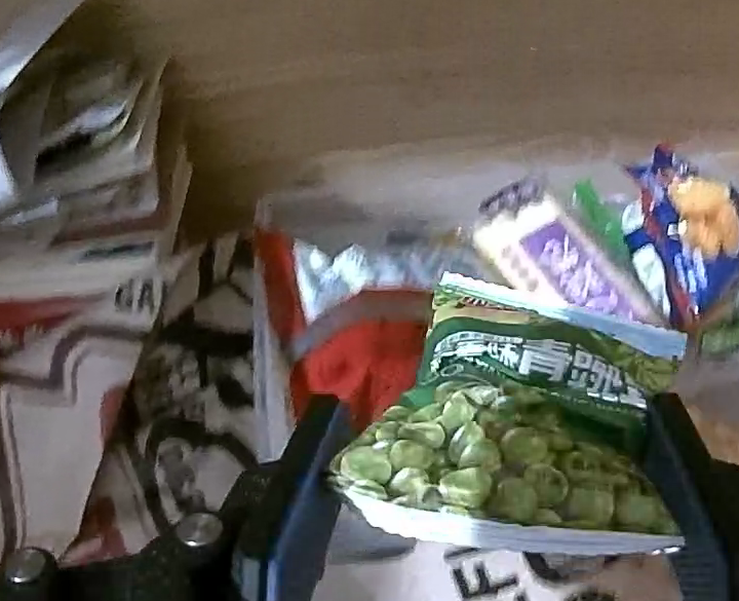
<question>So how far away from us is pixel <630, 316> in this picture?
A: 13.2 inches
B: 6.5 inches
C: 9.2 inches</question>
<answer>C: 9.2 inches</answer>
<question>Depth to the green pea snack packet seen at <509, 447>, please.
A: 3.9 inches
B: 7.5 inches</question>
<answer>A: 3.9 inches</answer>
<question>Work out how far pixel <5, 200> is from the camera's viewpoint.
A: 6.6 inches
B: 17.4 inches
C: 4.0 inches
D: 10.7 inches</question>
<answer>A: 6.6 inches</answer>
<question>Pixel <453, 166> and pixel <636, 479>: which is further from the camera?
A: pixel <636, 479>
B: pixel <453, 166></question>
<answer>B: pixel <453, 166></answer>
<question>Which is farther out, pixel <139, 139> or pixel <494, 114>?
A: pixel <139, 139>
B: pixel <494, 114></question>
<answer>B: pixel <494, 114></answer>
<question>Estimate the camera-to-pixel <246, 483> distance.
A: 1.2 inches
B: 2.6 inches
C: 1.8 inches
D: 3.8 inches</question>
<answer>D: 3.8 inches</answer>
